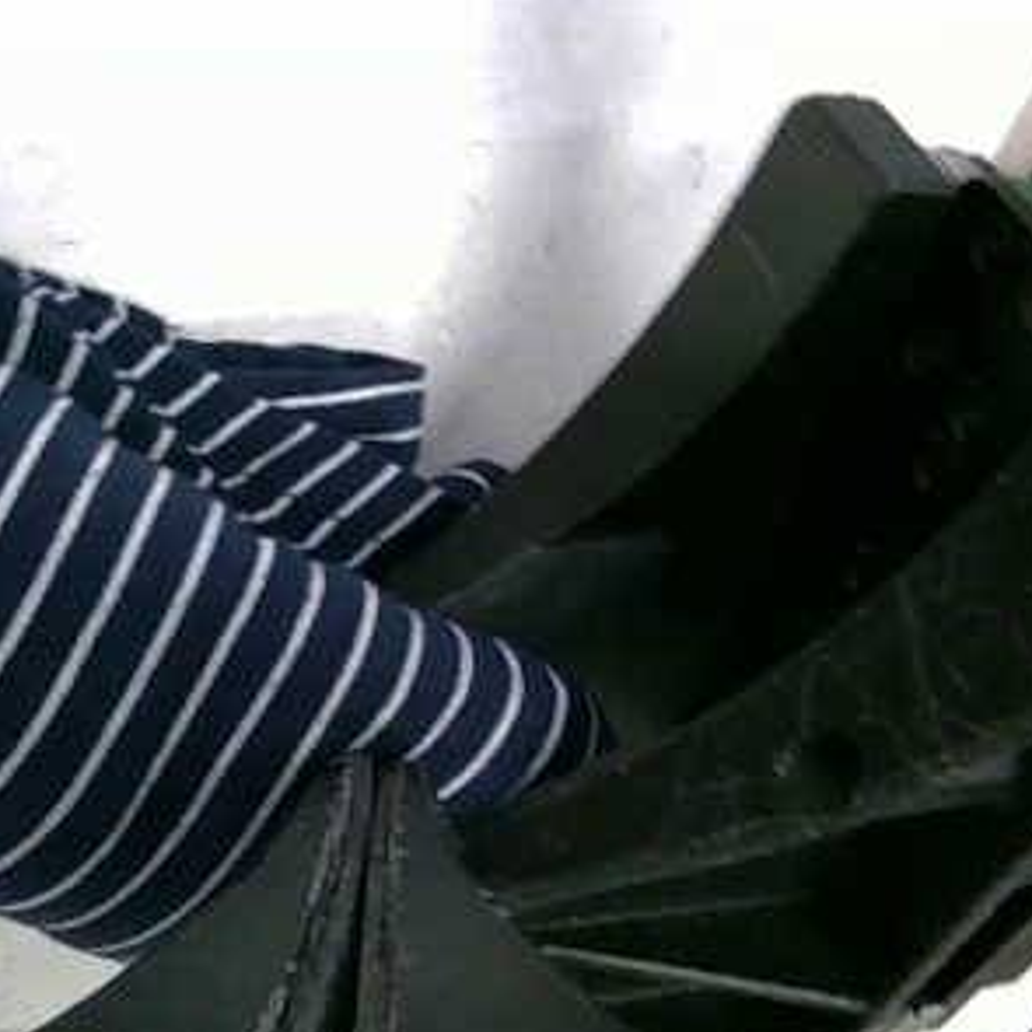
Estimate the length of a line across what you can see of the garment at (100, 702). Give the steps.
Physical size ≈ 7.7 cm
Edge pixels: (21, 917), (234, 343)
Apparent size = √((234 - 21)² + (917 - 343)²) = 612 px
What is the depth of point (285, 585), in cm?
15.4
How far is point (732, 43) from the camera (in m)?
0.234
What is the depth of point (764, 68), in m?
0.241
